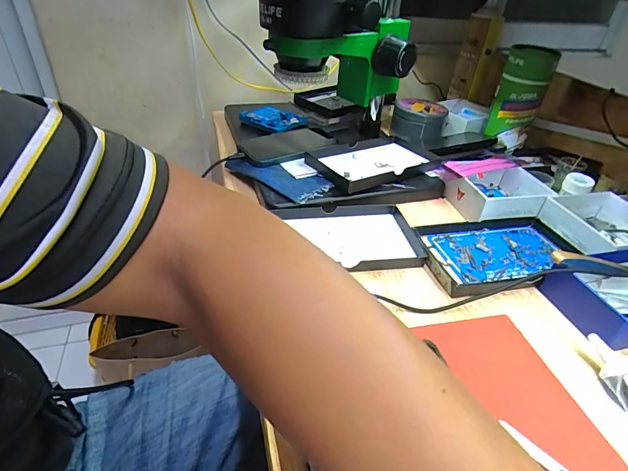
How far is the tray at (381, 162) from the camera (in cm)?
53.8
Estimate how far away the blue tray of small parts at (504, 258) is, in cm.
42.1
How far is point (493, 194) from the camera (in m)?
0.473
